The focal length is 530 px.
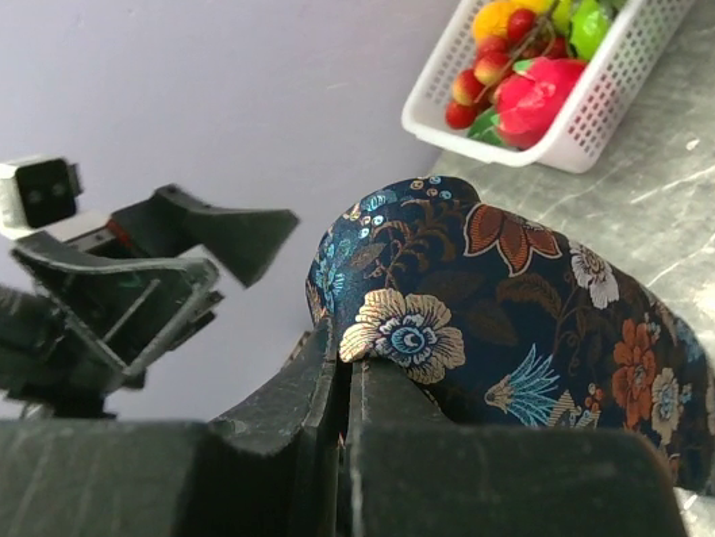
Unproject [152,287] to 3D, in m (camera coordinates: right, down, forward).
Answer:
(-0.110, 0.010, 0.286)

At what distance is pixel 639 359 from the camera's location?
0.158 m

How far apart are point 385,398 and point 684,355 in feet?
0.497

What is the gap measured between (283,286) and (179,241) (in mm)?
429

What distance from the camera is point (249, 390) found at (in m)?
0.886

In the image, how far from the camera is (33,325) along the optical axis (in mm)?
358

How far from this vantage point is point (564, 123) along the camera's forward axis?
44.2 cm

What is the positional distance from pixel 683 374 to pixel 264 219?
25.9cm

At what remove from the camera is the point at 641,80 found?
1.655ft

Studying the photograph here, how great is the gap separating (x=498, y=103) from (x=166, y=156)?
1.314 ft

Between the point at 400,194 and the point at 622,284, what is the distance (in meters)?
0.077

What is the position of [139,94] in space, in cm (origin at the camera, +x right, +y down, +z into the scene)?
(-25.2, -20.2, 61.7)

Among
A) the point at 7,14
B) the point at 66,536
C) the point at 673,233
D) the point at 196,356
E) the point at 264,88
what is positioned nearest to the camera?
the point at 66,536

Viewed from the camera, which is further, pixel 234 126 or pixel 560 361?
pixel 234 126

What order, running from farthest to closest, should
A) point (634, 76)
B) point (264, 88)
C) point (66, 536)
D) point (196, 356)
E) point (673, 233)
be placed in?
point (196, 356), point (264, 88), point (634, 76), point (673, 233), point (66, 536)

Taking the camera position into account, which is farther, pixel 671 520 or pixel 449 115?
pixel 449 115

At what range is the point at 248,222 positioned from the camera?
14.39 inches

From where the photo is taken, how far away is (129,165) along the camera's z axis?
2.130ft

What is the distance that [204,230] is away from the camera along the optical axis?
38.4 cm

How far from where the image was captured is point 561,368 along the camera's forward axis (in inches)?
5.02

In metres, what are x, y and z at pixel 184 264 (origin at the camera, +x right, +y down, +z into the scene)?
(-0.089, -0.002, 0.276)

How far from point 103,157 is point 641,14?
23.08 inches

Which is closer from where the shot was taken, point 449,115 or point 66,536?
point 66,536
